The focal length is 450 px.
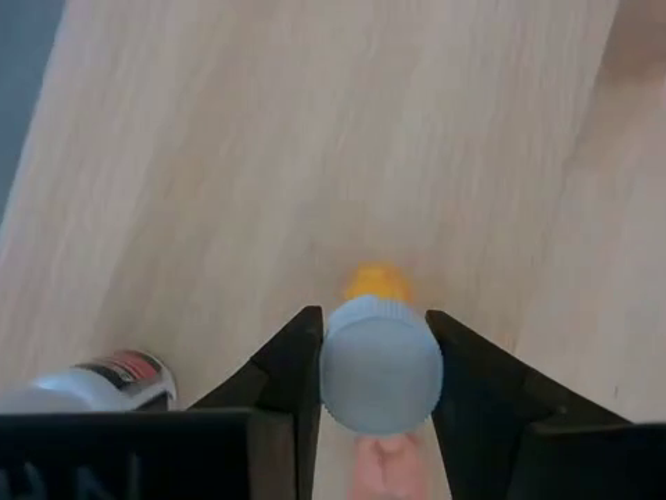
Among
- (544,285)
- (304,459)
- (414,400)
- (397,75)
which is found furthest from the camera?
(544,285)

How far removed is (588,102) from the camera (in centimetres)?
14.7

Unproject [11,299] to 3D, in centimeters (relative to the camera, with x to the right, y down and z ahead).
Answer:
(-12.0, 1.8, 16.8)

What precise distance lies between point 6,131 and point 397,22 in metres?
1.112

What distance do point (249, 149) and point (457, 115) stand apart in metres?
0.073

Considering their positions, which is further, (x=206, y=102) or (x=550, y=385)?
(x=206, y=102)

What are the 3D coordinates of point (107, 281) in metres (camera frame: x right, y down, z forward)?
(-0.082, 0.011, 0.165)

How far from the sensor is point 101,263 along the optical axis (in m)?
0.165

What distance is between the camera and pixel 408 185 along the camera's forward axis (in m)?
0.153

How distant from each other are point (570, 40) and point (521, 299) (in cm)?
8.7

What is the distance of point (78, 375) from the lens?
0.412 feet

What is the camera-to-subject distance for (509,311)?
14.7 cm

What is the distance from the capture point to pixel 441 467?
0.488ft

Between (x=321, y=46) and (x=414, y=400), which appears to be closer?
(x=414, y=400)

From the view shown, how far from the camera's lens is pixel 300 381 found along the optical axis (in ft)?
0.227

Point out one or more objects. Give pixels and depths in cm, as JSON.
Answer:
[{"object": "red label", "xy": [132, 367], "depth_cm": 14.3}, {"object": "small orange bottle", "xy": [375, 364], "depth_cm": 8.9}]

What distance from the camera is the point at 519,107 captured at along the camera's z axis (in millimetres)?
149

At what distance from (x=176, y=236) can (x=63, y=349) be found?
0.060 metres
